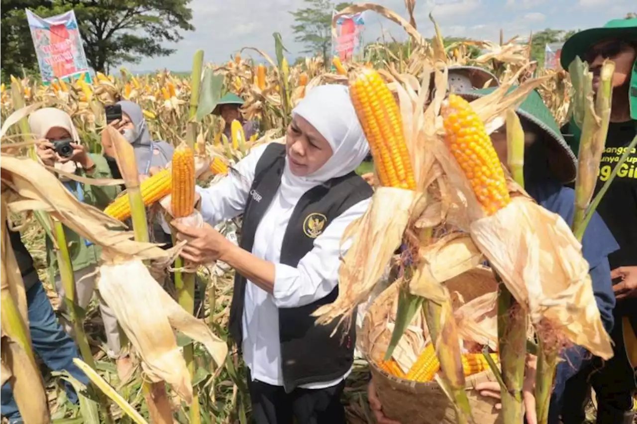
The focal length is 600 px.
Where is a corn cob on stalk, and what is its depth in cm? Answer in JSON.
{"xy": [475, 154], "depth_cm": 76.6}
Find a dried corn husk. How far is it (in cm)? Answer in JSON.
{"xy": [543, 270], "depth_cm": 78.8}
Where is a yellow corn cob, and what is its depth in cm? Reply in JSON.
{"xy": [382, 129], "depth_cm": 88.7}
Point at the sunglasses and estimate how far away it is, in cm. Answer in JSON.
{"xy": [605, 51], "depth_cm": 146.0}
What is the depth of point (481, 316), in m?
1.437
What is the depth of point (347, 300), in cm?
84.8
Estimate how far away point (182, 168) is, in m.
1.047
